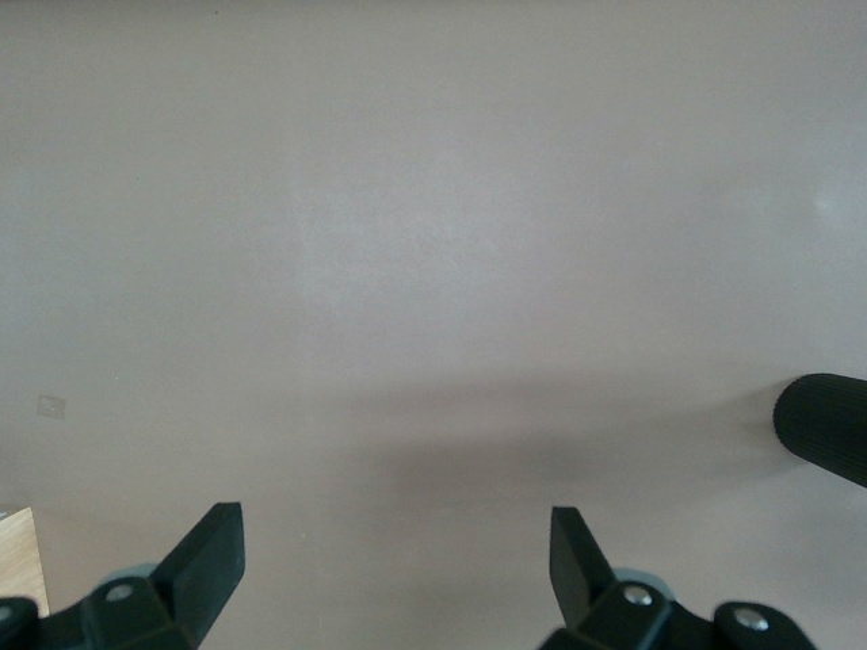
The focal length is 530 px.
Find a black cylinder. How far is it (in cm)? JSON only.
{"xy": [820, 412], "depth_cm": 49.8}
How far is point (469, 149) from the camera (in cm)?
54.5
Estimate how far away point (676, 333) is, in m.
0.555
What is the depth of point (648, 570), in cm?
56.8
